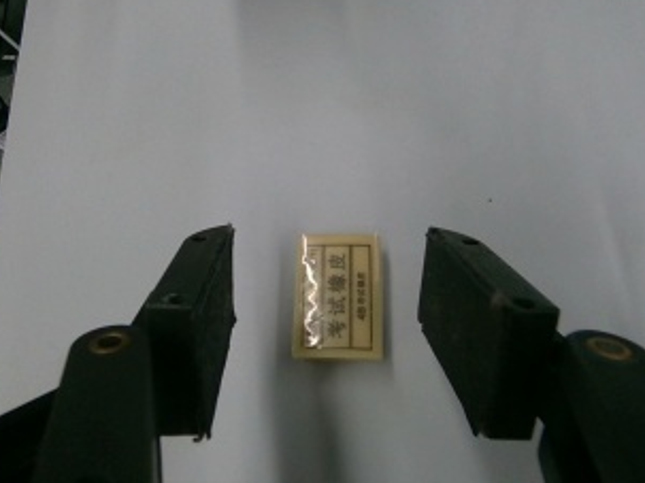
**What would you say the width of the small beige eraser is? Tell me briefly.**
Probably around 0.022 meters.

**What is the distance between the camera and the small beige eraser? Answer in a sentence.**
That's 0.118 meters.

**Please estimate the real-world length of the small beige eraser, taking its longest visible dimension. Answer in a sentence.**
It comes to about 0.032 meters.

